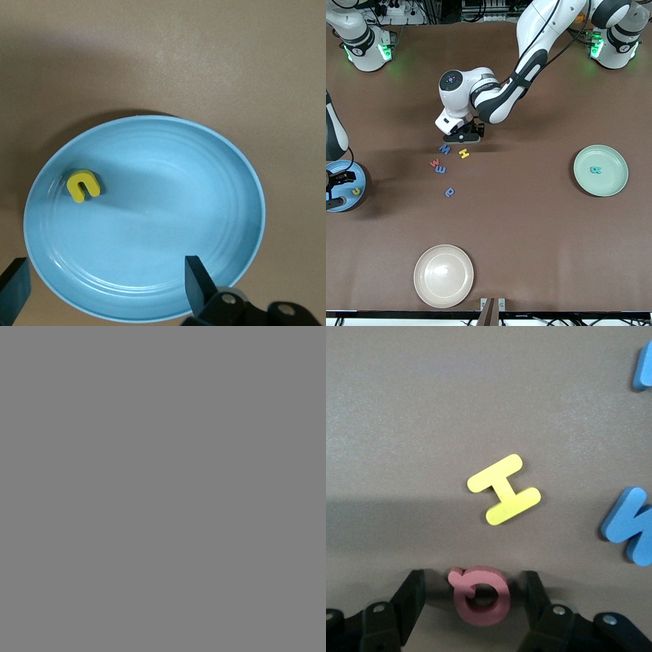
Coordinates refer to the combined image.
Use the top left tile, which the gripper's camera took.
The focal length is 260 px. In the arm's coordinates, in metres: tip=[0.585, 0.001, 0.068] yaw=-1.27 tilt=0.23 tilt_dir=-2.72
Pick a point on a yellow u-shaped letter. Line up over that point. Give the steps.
Yellow u-shaped letter: pixel (84, 185)
Going straight down, the gripper lands at: (109, 206)
Error right in the picture: about -0.020 m
Error up in the picture: about 0.022 m
Picture right, in the arm's axes = (cos(yaw), sin(yaw)) = (cos(-1.27), sin(-1.27)) = (0.296, -0.955)
Picture up, in the arm's axes = (-sin(yaw), cos(yaw)) = (0.955, 0.296)
Move = error right * picture right + error up * picture up = -0.020 * (0.296, -0.955) + 0.022 * (0.955, 0.296) = (0.015, 0.026) m
New position = tip + move = (0.585, 0.001) + (0.015, 0.026) = (0.600, 0.027) m
Length of the move = sqrt(0.015^2 + 0.026^2) = 0.030 m
Lined up already (within 0.02 m)? 0.030 >= 0.02, so no
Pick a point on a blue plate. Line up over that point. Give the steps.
Blue plate: pixel (205, 204)
Going straight down, the gripper lands at: (109, 206)
Error right in the picture: about 0.084 m
Error up in the picture: about 0.001 m
Picture right, in the arm's axes = (cos(yaw), sin(yaw)) = (cos(-1.27), sin(-1.27)) = (0.296, -0.955)
Picture up, in the arm's axes = (-sin(yaw), cos(yaw)) = (0.955, 0.296)
Move = error right * picture right + error up * picture up = 0.084 * (0.296, -0.955) + 0.001 * (0.955, 0.296) = (0.026, -0.080) m
New position = tip + move = (0.585, 0.001) + (0.026, -0.080) = (0.611, -0.079) m
Length of the move = sqrt(0.026^2 + (-0.080)^2) = 0.084 m
Lined up already (within 0.02 m)? 0.084 >= 0.02, so no
